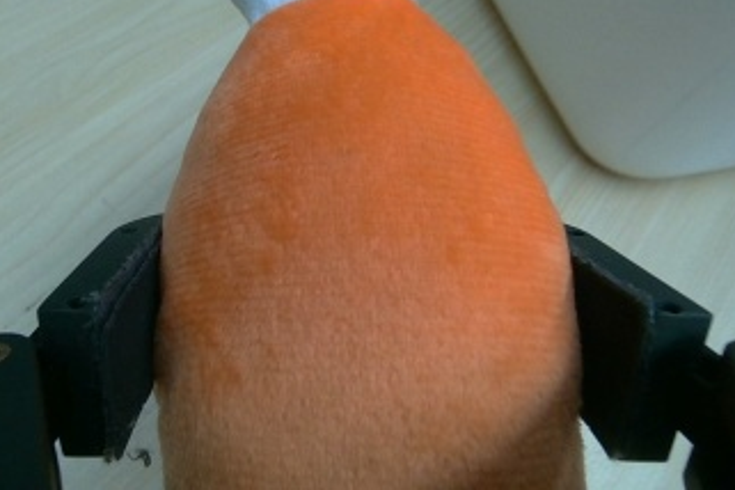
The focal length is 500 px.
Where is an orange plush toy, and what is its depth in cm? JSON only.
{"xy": [369, 349], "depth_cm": 6.2}
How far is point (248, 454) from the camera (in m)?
0.062
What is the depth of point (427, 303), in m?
0.063
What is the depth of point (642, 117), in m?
0.193
